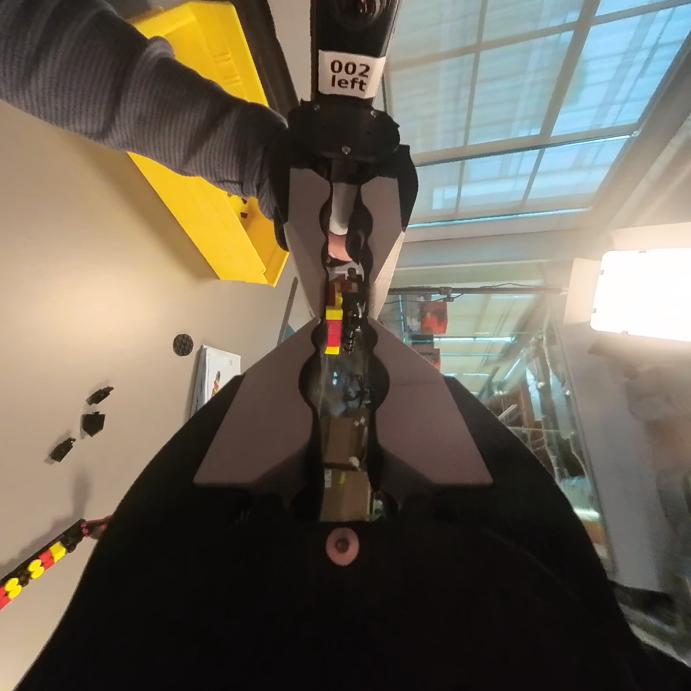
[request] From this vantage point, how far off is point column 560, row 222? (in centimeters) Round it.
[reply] Its depth is about 320 centimeters.
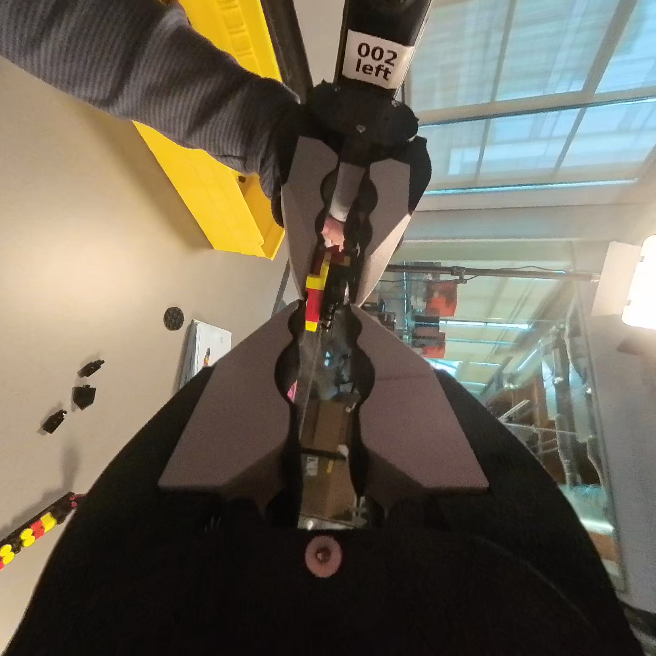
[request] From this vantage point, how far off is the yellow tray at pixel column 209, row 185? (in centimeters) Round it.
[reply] Its depth is about 40 centimeters.
